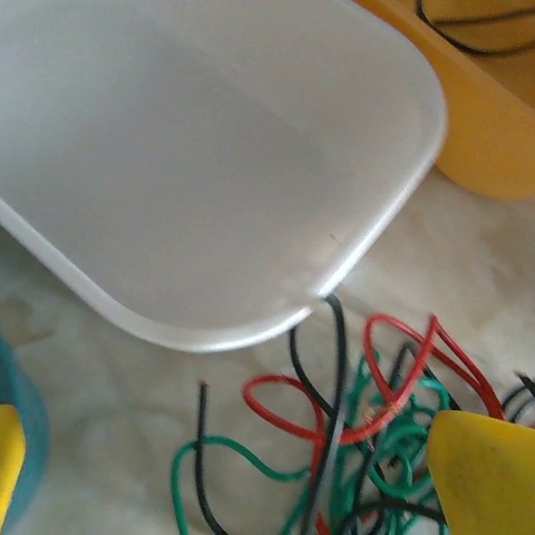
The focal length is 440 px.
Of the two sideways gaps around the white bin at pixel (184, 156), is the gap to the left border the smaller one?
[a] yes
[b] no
a

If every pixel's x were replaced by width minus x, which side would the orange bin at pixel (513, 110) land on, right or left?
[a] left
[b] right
a

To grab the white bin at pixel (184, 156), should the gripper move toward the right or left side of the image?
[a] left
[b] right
a

